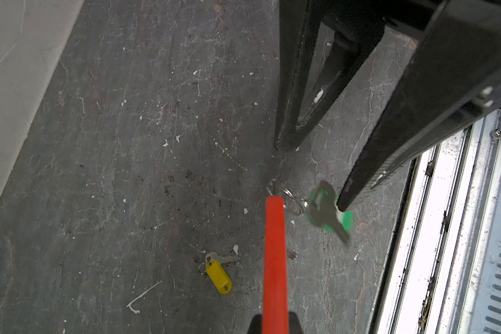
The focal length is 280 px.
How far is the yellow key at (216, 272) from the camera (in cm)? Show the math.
True size ≈ 4.7 cm
Endpoints: (209, 261), (228, 291)
Size in pixels = √((228 − 209)² + (291 − 261)²) = 36 px
Depth = focal length × true size ÷ size in pixels = 280 × 4.7 ÷ 36 = 36.6 cm
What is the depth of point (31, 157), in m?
0.55
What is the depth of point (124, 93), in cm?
51.4
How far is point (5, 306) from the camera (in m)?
0.49
